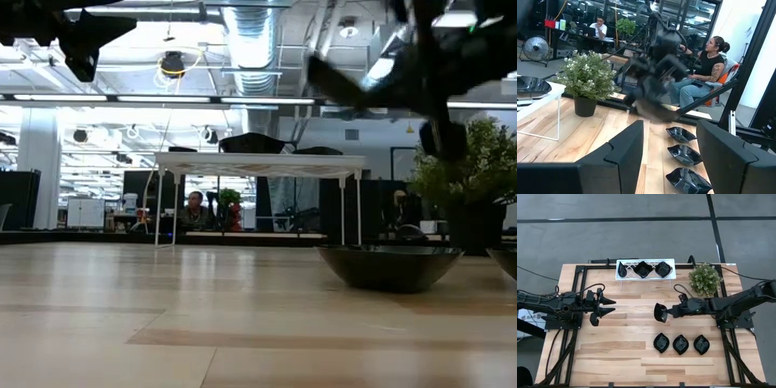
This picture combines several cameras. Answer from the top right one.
1. quick check: the point at 713,122 or the point at 605,36 closer to cam?
point at 713,122
2. Depth estimate for the point at 703,84, please. In metres, please.
2.22
3. i need the depth for the point at 654,143
In metres, please.
0.57
4. I'd like to know which is nearer the camera: the point at 775,89 or the point at 553,46.
point at 775,89
5. How far from the point at 605,36 is the point at 703,84, in metres?
2.37
6. Please estimate how far the point at 756,51 lies from the point at 713,122. In metres, please.
0.34
7. what is distance of the point at 756,51 to the camera
In metres, please.
0.63
8. The point at 654,143 is how far from the point at 775,89, in metres?
2.48
